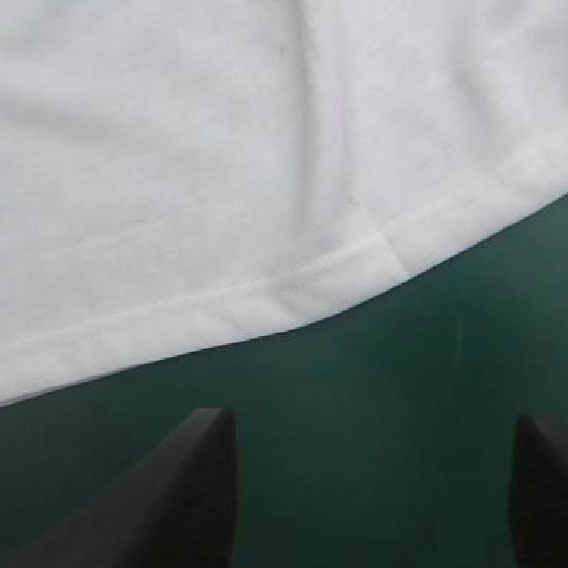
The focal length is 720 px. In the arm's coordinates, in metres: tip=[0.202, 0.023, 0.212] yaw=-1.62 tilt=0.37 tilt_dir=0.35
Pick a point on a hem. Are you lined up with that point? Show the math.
Hem: at (339, 269)
Going straight down, the gripper lands at: (424, 358)
Error right in the picture ≈ -0.031 m
Error up in the picture ≈ 0.031 m
Picture right, in the arm's axes = (cos(yaw), sin(yaw)) = (cos(-1.62), sin(-1.62)) = (-0.049, -0.999)
Picture up, in the arm's axes = (-sin(yaw), cos(yaw)) = (0.999, -0.049)
Move = error right × picture right + error up × picture up = -0.031 × (-0.049, -0.999) + 0.031 × (0.999, -0.049) = (0.032, 0.029) m
Goal = tip + move = (0.202, 0.023) + (0.032, 0.029) = (0.234, 0.052) m
Length of the move = √(0.032² + 0.029²) = 0.043 m
Lined up (within 0.02 m)? 0.043 ≥ 0.02, so no
